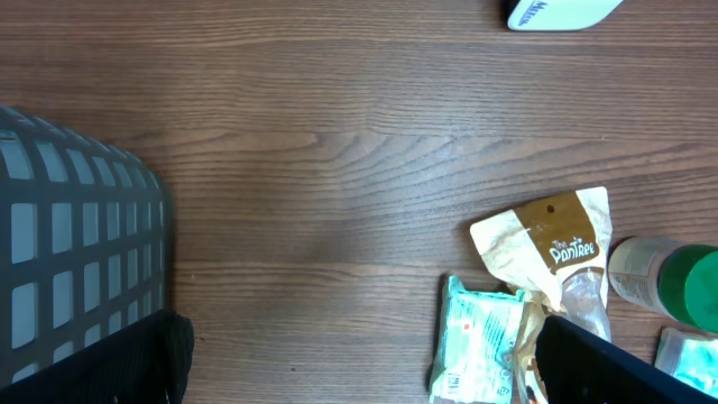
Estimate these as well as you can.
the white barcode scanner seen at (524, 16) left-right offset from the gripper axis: right 145 mm
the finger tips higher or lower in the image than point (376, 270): lower
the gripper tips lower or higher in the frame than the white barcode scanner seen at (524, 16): lower
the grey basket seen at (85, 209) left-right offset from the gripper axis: left 150 mm
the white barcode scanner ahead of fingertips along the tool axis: 289 mm
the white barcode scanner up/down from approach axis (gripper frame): up 80 mm
